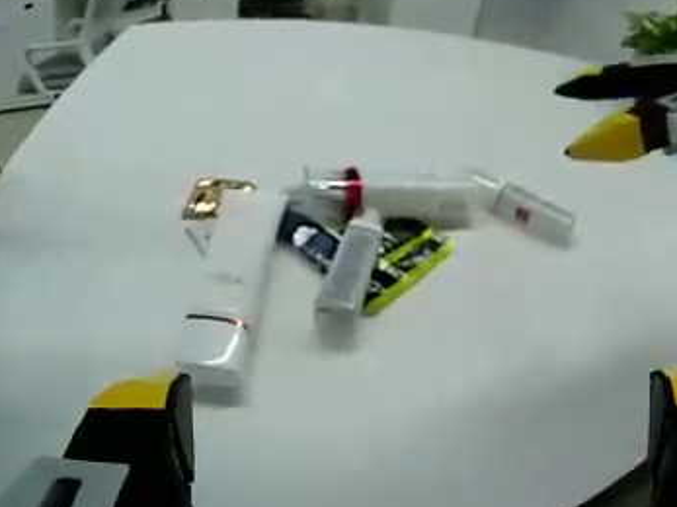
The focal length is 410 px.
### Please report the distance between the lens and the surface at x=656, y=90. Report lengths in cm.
~22.5cm

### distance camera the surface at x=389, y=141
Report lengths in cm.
~50.2cm

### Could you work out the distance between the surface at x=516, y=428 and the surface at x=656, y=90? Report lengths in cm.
~26.7cm

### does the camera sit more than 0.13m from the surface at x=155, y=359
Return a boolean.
true

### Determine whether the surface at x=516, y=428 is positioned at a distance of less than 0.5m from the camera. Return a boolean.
true

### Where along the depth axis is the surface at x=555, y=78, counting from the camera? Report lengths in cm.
~88.7cm

